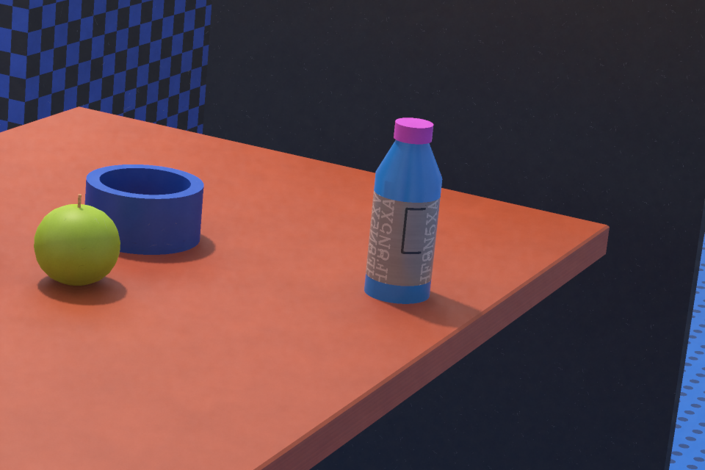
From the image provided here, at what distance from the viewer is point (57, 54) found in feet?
10.38

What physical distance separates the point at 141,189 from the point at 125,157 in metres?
0.20

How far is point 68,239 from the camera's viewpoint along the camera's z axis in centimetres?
157.1

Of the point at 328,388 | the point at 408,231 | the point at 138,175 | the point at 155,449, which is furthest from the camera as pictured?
the point at 138,175

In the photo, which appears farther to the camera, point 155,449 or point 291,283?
point 291,283

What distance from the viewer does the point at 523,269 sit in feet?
5.73

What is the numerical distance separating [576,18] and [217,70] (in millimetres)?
440

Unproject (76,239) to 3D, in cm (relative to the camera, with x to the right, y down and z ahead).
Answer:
(-20.9, 0.4, 157.1)

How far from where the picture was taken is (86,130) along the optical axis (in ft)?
6.67

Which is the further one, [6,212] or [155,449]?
[6,212]

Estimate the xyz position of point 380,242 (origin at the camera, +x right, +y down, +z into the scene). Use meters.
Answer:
(0.022, 0.006, 1.625)

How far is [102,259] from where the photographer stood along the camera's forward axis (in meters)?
1.58

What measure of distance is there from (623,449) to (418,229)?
72.0 cm

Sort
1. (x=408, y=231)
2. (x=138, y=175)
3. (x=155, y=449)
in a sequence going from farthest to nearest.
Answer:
(x=138, y=175) > (x=408, y=231) > (x=155, y=449)

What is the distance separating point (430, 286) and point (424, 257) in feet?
0.11

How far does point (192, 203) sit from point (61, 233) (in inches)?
6.25

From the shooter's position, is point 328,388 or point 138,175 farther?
point 138,175

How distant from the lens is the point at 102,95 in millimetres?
3307

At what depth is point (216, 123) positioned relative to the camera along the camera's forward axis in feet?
7.82

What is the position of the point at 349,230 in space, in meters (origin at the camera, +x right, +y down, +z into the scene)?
(-0.002, -0.004, 1.802)

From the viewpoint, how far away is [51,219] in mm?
1584

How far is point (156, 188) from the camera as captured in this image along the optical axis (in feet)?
5.78

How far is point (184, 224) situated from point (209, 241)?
0.145 ft
